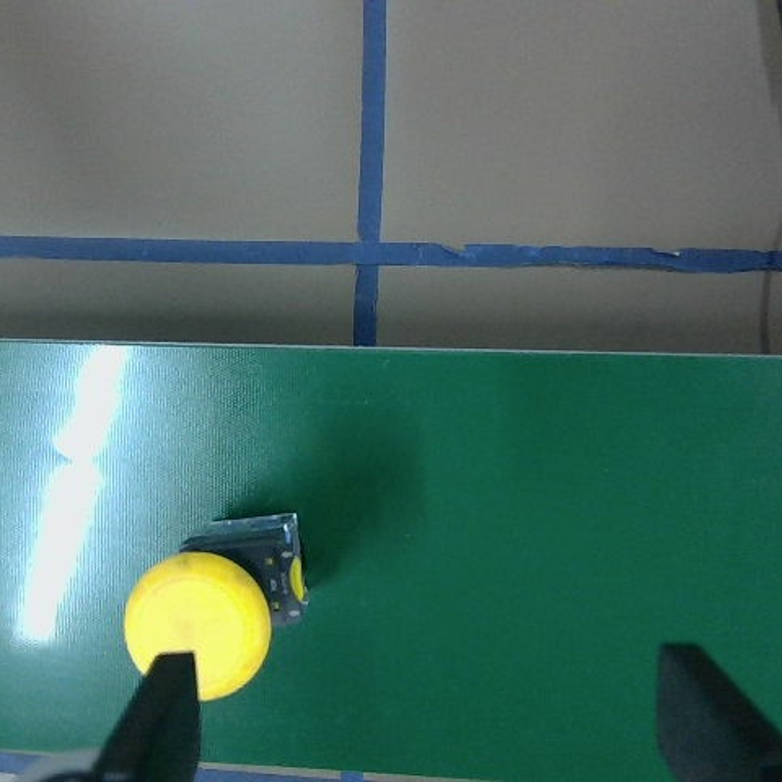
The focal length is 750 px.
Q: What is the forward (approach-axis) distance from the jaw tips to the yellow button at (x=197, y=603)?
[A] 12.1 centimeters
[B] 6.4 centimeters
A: [B] 6.4 centimeters
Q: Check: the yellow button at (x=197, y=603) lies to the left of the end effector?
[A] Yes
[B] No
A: [A] Yes
